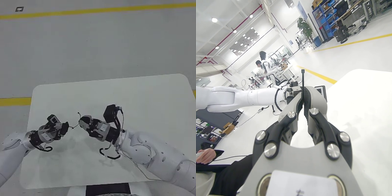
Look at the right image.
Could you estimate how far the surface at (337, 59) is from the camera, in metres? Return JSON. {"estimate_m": 2.228}
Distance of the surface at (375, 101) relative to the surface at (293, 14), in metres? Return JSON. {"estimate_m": 6.706}
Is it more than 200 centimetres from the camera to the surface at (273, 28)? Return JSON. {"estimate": true}
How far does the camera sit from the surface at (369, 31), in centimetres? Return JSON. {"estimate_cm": 201.0}
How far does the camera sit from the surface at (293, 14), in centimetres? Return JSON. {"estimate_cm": 465.3}
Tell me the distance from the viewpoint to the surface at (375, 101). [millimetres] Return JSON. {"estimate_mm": 292}
